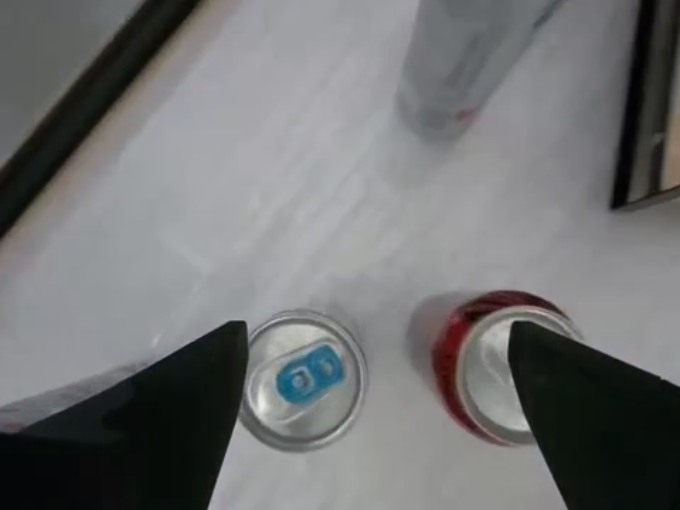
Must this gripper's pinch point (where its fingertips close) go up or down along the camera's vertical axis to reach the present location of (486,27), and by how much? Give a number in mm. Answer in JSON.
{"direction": "up", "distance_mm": 108}

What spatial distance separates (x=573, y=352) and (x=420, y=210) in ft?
0.751

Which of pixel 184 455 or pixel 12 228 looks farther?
pixel 12 228

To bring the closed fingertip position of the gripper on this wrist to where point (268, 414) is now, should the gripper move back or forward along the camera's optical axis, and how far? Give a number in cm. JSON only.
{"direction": "forward", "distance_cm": 5.8}

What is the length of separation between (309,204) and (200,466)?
0.798 feet

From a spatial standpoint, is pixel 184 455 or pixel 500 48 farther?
pixel 500 48

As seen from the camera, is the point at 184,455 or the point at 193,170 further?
the point at 193,170

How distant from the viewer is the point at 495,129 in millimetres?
313

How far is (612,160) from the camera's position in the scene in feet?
1.018

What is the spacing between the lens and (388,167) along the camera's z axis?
0.312 m

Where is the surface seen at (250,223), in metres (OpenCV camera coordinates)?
(-0.061, -0.022, 0.311)

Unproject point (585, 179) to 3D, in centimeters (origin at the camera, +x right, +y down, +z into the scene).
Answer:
(16.5, -5.1, 31.0)

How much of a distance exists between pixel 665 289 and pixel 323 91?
0.264 meters

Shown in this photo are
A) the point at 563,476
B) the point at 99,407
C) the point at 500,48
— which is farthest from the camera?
the point at 500,48

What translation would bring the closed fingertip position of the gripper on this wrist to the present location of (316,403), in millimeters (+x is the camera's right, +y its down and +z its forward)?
(-17, 35, 59)

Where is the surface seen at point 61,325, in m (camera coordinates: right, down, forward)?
(-0.191, 0.048, 0.309)

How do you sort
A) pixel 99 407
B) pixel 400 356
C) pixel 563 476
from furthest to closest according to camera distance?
1. pixel 400 356
2. pixel 563 476
3. pixel 99 407

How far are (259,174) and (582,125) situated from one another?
0.222 m

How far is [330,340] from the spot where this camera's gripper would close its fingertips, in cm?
6.4

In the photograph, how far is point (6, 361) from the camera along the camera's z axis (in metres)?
0.308

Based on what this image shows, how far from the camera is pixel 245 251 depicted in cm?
31.0

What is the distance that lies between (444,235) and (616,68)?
0.547 feet

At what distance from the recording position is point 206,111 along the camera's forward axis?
1.043 feet

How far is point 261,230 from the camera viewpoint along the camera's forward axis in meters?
0.311

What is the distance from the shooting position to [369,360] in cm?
30.3

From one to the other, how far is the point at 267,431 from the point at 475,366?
0.084m

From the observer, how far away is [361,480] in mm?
297
